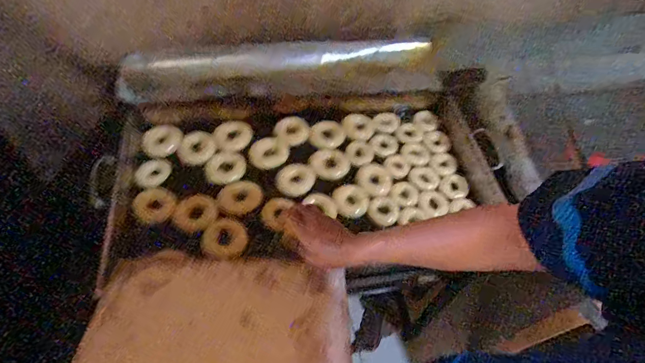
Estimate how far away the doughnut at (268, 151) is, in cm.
105.0
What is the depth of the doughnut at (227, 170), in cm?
100.3
